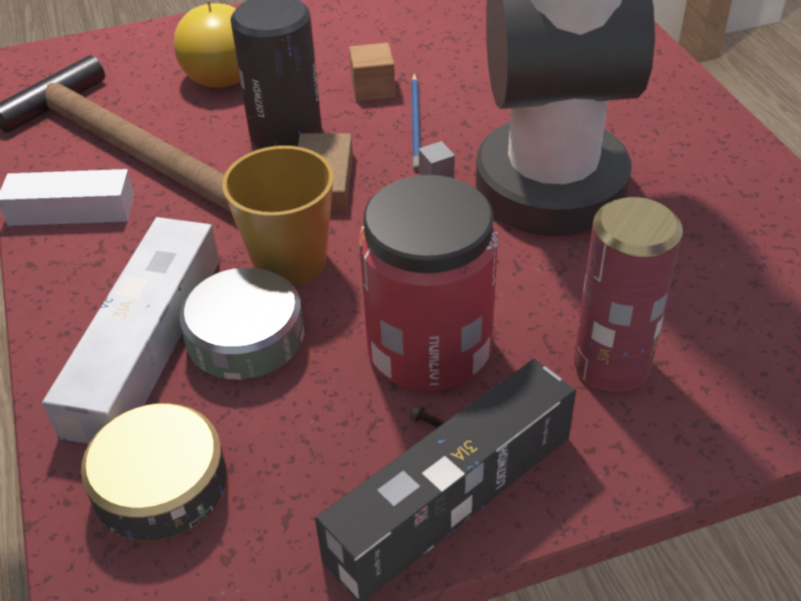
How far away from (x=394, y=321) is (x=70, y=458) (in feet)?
0.759

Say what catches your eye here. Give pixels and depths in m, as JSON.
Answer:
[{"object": "can", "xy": [277, 70], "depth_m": 0.816}, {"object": "bolt", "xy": [425, 416], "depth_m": 0.657}]

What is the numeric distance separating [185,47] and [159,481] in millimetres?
469

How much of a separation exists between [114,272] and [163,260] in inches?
2.81

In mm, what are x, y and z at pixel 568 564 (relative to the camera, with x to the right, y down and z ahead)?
(103, 161, 605)

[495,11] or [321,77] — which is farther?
[321,77]

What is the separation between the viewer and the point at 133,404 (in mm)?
662

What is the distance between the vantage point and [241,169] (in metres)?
0.741

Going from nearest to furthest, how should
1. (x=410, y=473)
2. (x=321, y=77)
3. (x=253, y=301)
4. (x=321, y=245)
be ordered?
1. (x=410, y=473)
2. (x=253, y=301)
3. (x=321, y=245)
4. (x=321, y=77)

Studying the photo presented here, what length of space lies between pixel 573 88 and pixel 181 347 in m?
0.339

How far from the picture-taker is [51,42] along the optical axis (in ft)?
3.371

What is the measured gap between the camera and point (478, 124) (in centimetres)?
90.3

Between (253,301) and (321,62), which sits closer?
(253,301)

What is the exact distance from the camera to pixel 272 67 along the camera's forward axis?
32.03 inches

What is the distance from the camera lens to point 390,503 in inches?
22.05

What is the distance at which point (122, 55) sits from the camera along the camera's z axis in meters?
1.005

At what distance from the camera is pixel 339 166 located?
828 millimetres

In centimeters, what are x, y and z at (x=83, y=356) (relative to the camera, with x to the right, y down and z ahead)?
(-21.1, 3.7, 66.2)
